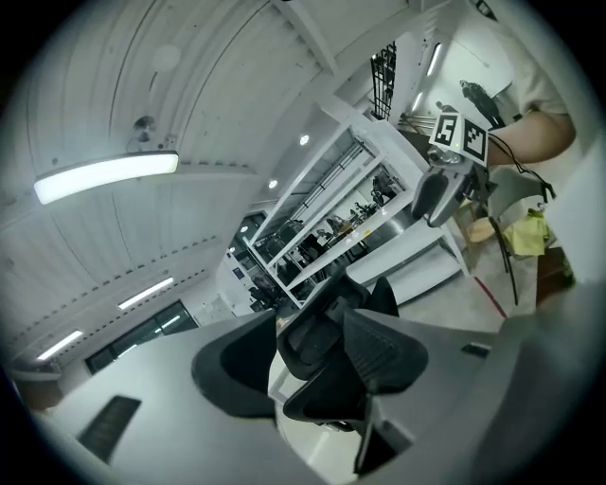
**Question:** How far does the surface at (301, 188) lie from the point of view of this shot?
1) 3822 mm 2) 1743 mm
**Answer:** 2

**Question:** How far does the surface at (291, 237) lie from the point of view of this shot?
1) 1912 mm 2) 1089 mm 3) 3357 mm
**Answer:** 1

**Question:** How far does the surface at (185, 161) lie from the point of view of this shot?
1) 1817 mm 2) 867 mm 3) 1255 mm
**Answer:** 3

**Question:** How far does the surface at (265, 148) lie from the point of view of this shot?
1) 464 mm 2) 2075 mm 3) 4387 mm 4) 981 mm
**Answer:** 2

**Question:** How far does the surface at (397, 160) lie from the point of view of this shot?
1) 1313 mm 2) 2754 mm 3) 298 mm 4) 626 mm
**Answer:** 1

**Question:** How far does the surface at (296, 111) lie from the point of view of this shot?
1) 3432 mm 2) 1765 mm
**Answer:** 2

